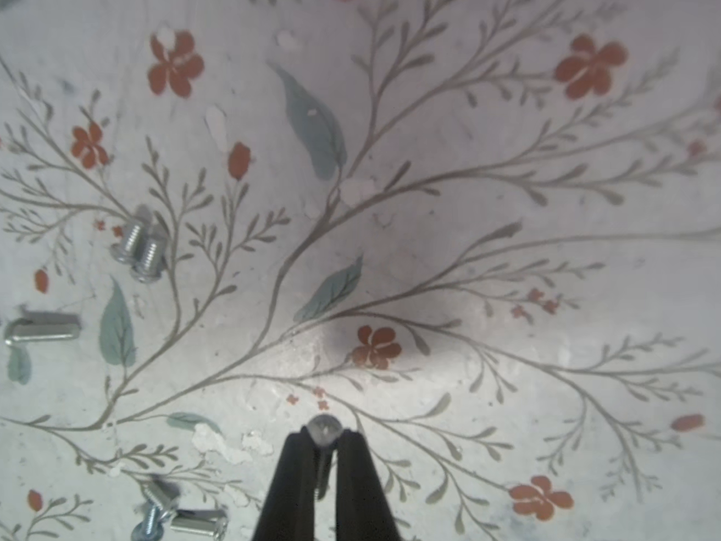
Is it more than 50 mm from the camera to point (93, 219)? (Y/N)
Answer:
Y
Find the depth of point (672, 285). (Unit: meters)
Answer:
roughly 0.11 m
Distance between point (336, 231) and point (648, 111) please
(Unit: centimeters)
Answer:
roughly 8 cm
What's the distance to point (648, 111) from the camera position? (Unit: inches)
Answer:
roughly 4 in
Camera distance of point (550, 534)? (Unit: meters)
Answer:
roughly 0.14 m
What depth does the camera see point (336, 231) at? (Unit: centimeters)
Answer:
roughly 11 cm
